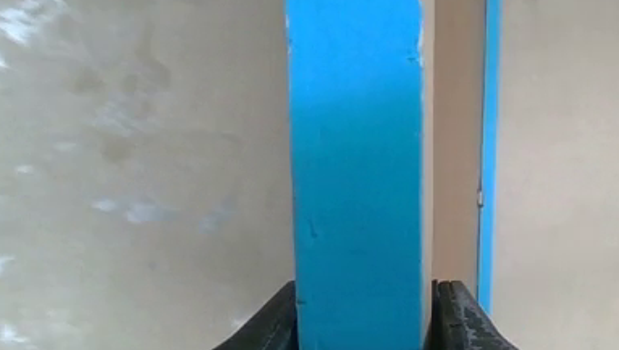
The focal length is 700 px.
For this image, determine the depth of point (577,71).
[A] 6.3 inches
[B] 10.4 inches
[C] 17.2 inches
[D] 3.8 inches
[C] 17.2 inches
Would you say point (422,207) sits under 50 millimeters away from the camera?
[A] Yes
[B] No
[B] No
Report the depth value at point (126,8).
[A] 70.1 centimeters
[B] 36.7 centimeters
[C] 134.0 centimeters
[B] 36.7 centimeters
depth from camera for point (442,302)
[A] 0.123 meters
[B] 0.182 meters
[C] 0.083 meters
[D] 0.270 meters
[A] 0.123 meters
